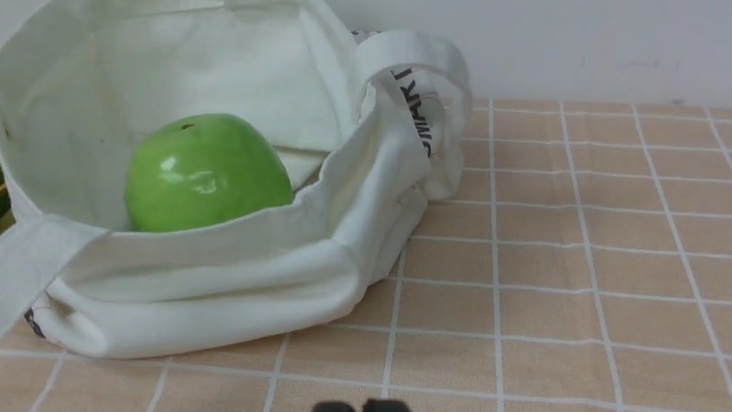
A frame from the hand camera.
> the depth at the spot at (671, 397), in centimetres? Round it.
~36 cm.
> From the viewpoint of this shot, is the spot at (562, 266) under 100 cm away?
Yes.
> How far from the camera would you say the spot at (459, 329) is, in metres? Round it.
~0.38 m.
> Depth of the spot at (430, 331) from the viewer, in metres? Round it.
~0.38 m.
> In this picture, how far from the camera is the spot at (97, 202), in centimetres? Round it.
~40 cm.
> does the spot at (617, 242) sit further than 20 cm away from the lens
Yes.
